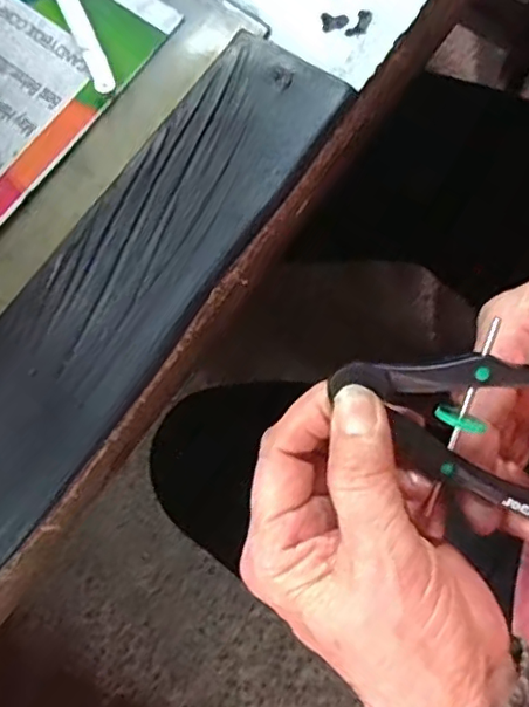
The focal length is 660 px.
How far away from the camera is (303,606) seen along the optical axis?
0.21 metres

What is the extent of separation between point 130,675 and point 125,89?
755 millimetres

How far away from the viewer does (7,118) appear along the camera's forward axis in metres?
0.24

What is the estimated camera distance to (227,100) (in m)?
0.22

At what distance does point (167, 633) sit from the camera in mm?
826

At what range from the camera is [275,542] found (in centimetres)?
21.7

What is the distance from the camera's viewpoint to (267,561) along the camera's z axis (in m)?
0.22

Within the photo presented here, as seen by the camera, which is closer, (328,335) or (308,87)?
(308,87)

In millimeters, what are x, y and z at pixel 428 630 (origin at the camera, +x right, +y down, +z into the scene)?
(48, 81, 194)

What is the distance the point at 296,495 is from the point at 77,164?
0.14 meters

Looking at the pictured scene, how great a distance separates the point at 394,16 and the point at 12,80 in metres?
0.14

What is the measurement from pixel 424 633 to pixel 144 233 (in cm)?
15.1

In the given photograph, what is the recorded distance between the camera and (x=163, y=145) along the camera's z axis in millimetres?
220

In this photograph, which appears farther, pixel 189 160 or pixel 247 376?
pixel 247 376

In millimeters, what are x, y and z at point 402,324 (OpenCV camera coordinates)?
(185, -38, 875)

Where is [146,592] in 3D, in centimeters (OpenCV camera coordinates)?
(-14.7, 30.1, 84.0)

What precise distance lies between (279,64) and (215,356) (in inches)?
25.95

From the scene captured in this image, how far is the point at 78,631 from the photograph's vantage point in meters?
0.82

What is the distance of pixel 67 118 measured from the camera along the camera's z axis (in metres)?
0.24

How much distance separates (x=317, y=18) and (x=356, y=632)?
0.21 metres

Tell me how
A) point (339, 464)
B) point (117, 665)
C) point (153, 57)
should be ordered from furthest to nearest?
point (117, 665) → point (153, 57) → point (339, 464)

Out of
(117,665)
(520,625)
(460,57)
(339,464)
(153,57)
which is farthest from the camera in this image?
(460,57)
